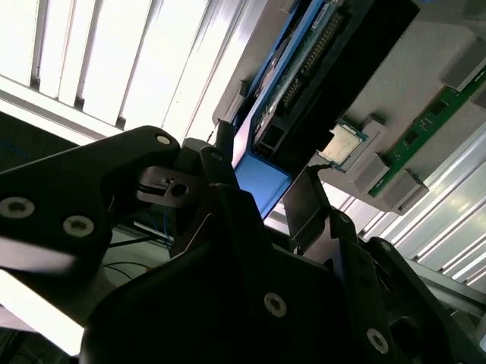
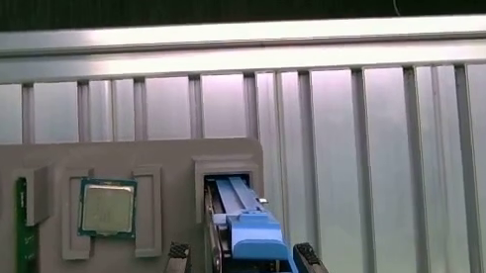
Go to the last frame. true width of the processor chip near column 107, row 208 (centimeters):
3.6
